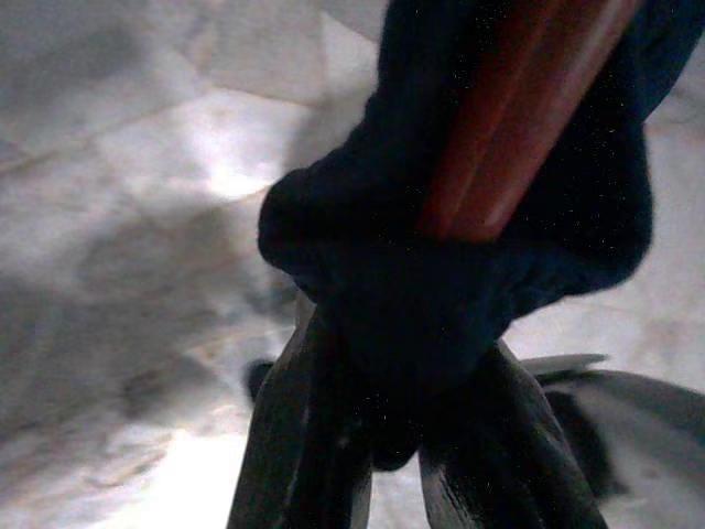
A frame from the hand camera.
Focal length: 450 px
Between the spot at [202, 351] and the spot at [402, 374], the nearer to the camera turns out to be the spot at [402, 374].
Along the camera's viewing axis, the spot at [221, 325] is 61 cm out.
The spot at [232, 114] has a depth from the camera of 63 cm.
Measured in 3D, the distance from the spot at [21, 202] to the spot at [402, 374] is 68 cm.
